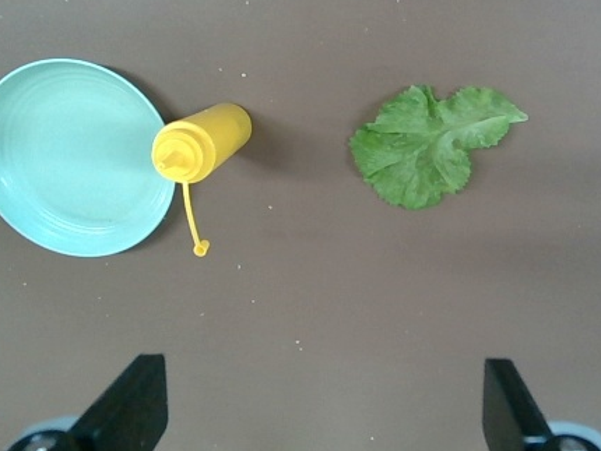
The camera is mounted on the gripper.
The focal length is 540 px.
Query: An instruction says 'move ___ from the lettuce leaf to reach the yellow squeeze bottle near [199, 143]' in the camera's view. Which word would make it wrong, right or left?
Result: Right
Query: Suppose the lettuce leaf and the yellow squeeze bottle near [199, 143] swapped positions. From the camera's view, which side of the yellow squeeze bottle near [199, 143] would the lettuce leaf sit on, left or right?
Result: Left
